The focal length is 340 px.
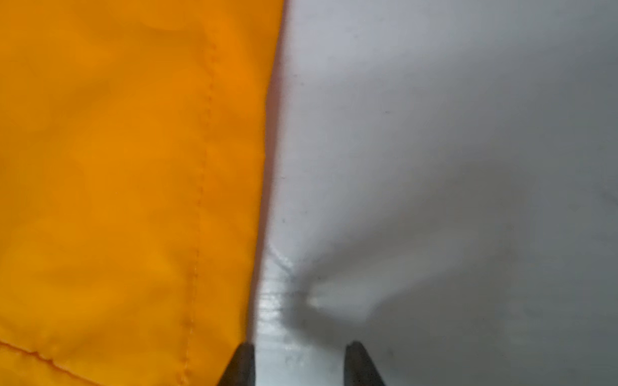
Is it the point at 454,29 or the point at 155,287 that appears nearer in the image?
the point at 454,29

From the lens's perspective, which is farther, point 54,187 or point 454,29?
point 54,187

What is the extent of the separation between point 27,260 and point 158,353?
59mm

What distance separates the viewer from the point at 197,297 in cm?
11.3

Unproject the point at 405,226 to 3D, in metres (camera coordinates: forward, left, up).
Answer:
(0.096, -0.027, -0.008)

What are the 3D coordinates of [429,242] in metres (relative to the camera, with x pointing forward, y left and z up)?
(0.095, -0.033, -0.012)

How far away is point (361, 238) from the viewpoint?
0.327 feet

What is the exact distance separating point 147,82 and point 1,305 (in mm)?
105

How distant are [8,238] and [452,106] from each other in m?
0.158

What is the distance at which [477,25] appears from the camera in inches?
3.21

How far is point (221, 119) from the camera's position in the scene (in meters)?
0.100

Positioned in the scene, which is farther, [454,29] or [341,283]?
[341,283]

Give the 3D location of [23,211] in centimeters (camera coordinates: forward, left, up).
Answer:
(12.1, 10.4, -0.6)

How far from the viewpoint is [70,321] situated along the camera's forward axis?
4.87 inches

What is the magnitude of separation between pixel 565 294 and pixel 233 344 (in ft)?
0.312

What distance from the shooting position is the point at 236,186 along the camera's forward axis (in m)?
0.104

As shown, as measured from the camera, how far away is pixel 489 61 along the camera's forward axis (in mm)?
82

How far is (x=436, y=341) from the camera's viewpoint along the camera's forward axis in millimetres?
99

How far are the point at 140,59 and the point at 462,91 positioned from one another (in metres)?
0.094

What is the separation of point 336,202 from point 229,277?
4.2 centimetres

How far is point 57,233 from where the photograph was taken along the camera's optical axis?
118 millimetres
